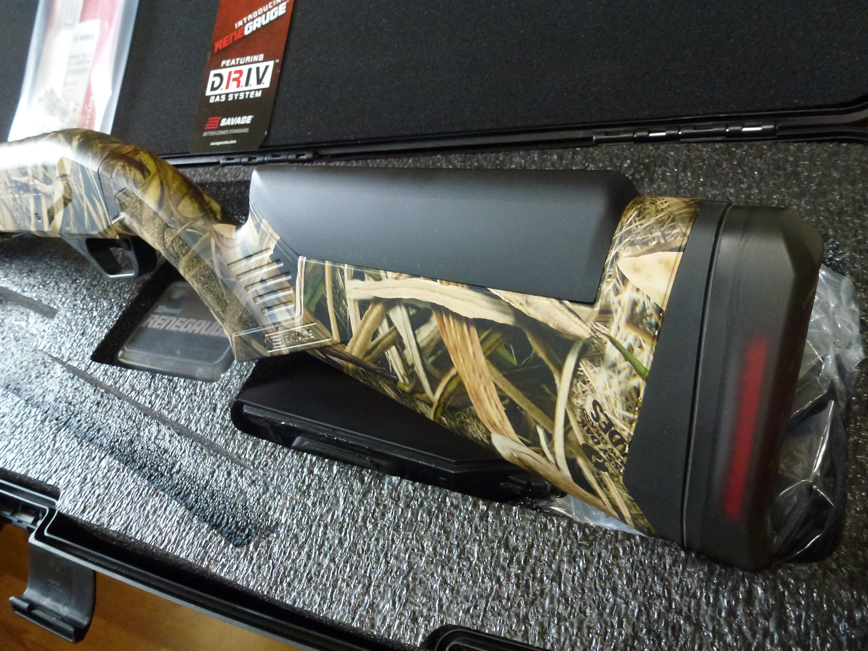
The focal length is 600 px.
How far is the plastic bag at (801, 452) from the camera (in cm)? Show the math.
Opposite edges: (572, 518), (848, 277)
Real size ≈ 15.3 cm
Apparent size = √((848 - 572)² + (518 - 277)²) = 366 px
Depth = focal length · real size / apparent size = 600 · 15.3 / 366 = 25.1 cm
